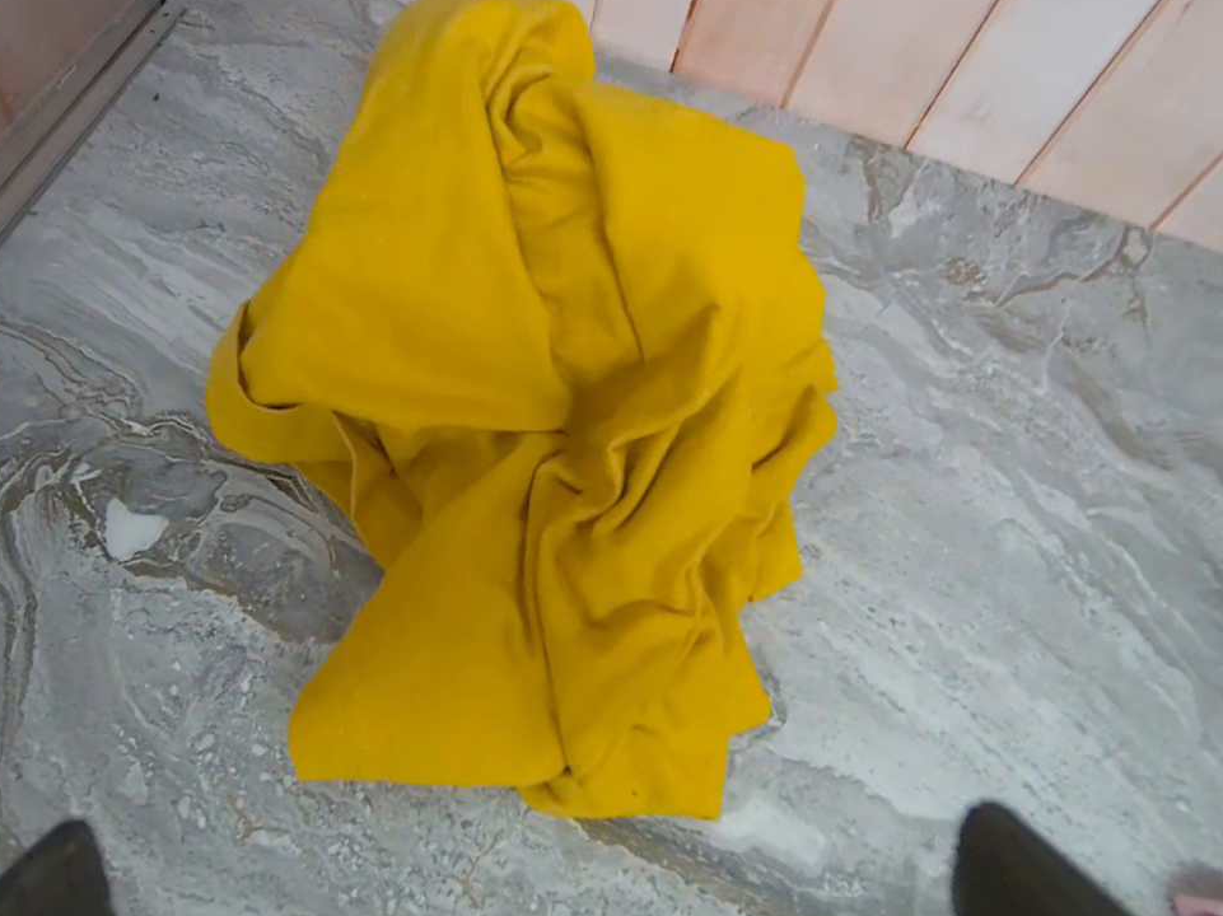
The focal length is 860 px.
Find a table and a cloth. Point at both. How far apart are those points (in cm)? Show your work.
Table: pixel (1050, 510), depth ≈ 34.3 cm
Cloth: pixel (535, 402), depth ≈ 28.1 cm
Difference in the image plane ≈ 21.2 cm
Depth difference = 34.3 − 28.1 = 6.2 cm
Total distance = √(difference in the image plane² + depth difference²) = √(21.2² + 6.2²) = 22.1 cm
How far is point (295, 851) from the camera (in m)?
0.246
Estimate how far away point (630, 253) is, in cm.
24.9
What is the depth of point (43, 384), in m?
0.311
